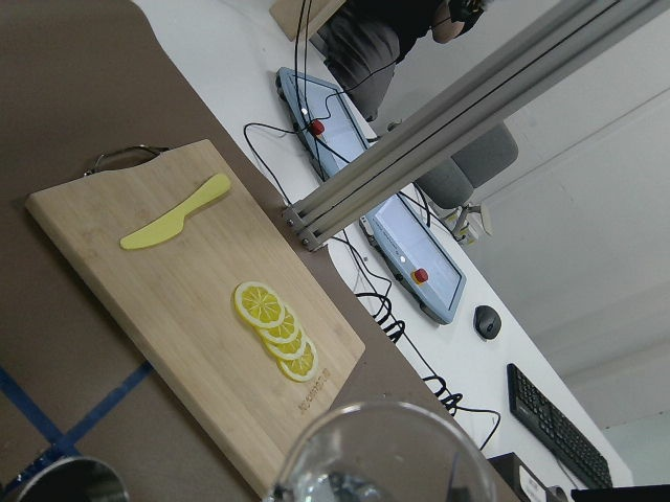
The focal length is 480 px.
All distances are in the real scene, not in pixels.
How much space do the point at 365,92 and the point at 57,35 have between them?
91.4 cm

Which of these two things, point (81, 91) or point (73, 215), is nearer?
point (73, 215)

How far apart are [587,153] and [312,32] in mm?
1588

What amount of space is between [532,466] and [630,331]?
1.666 m

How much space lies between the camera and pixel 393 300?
0.948 m

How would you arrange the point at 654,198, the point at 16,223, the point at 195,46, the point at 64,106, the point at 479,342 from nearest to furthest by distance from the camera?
the point at 16,223 < the point at 64,106 < the point at 195,46 < the point at 479,342 < the point at 654,198

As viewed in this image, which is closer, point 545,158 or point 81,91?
point 81,91

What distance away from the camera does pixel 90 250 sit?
40.9 cm

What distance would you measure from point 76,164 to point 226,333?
0.215 m

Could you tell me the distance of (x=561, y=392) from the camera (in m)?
1.343

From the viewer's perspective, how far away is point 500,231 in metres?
2.550

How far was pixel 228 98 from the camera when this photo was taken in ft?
2.889

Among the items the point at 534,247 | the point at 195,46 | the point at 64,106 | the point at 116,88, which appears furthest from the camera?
the point at 534,247

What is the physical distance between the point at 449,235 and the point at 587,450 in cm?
64.9

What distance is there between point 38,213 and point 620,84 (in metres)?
2.330

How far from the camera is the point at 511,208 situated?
247.6 cm

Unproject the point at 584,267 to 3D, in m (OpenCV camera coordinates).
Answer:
(1.267, 0.091, 2.469)

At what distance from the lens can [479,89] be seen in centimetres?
48.7

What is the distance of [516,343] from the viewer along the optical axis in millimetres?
1282

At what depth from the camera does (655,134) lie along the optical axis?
210.4 centimetres

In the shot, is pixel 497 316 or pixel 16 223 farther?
pixel 497 316

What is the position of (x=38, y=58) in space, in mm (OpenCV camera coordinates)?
(-301, -194, 487)

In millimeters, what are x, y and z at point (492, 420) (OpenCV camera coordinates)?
(321, 353, 994)
